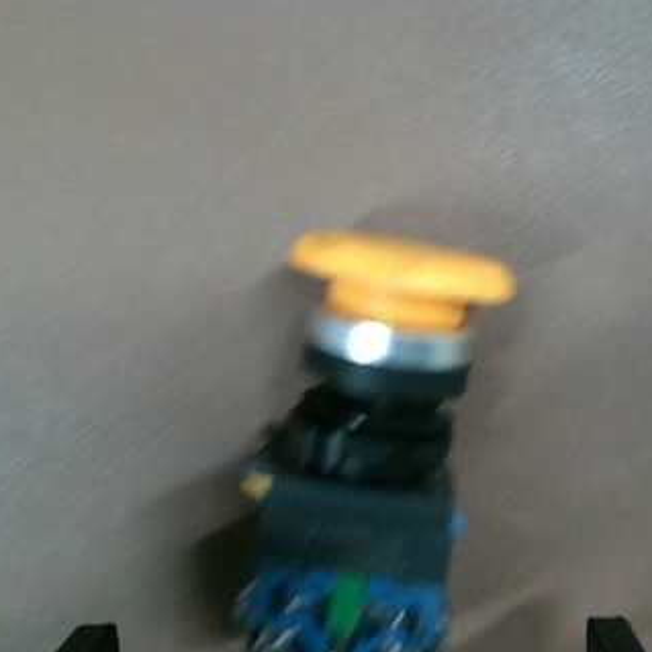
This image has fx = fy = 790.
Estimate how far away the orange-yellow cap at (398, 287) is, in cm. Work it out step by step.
Physical size: about 1.5 cm
Edges: (391, 325), (408, 240)
Apparent size = sqrt((408 - 391)^2 + (325 - 240)^2) = 87 px
Depth = focal length * physical size / apparent size = 790 * 1.5 / 87 = 13.6 cm
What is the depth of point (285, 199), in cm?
15.7
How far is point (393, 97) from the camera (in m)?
0.155
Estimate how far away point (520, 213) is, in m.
0.158
